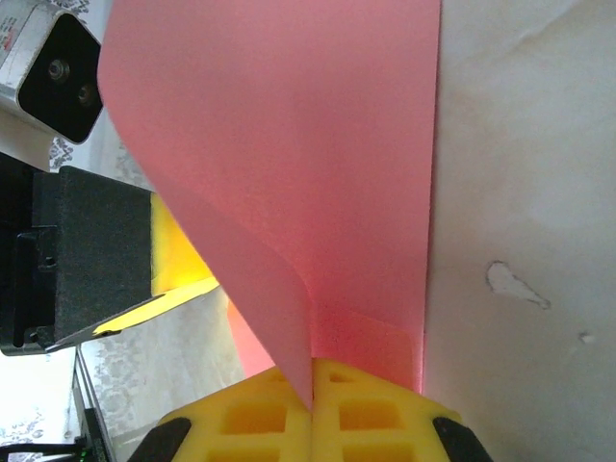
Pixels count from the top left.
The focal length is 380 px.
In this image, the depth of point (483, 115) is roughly 0.076m.
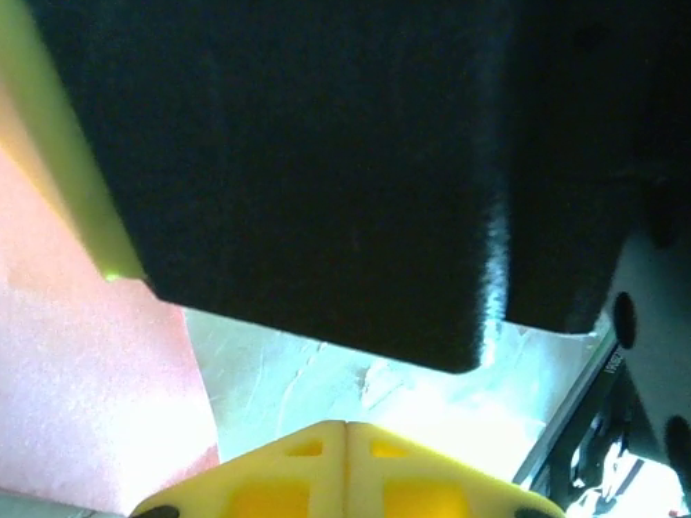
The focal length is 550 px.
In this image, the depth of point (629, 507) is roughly 0.438m.
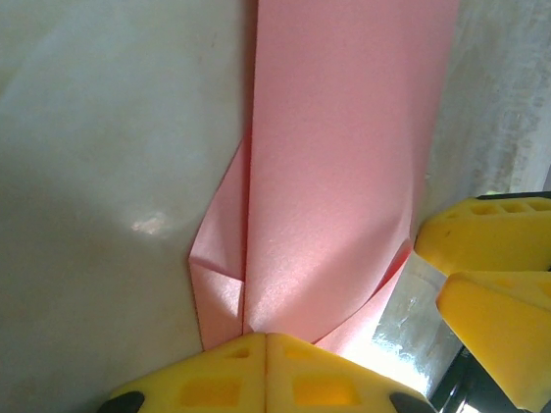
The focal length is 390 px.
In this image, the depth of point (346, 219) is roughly 0.109m.
